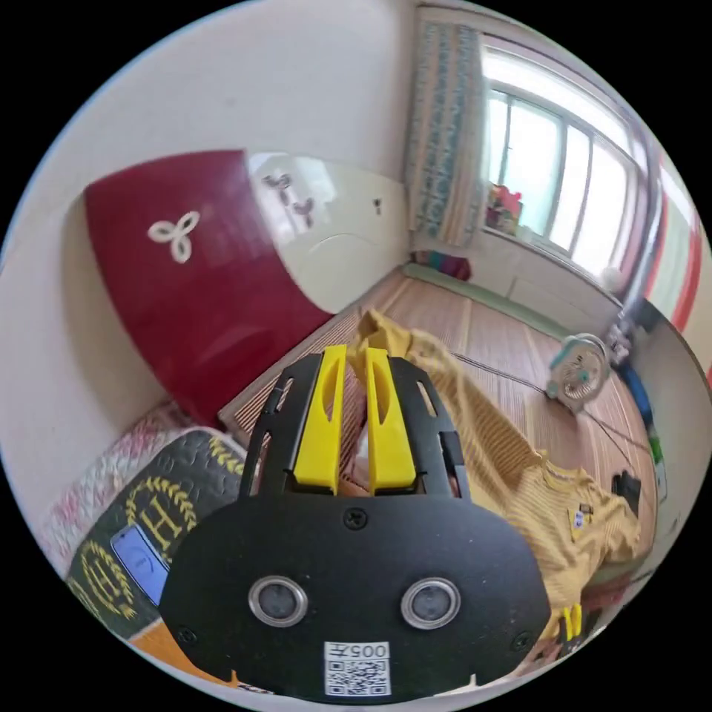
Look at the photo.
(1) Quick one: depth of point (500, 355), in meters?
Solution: Point (500, 355) sits about 1.048 meters away.
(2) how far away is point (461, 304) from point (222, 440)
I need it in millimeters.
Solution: Roughly 1632 millimeters in a straight line.
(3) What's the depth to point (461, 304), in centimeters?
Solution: It's 145.0 centimeters away.
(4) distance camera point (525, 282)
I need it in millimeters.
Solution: Maybe 1541 millimeters.
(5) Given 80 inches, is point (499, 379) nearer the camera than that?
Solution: yes
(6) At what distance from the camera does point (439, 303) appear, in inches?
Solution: About 55.3 inches.
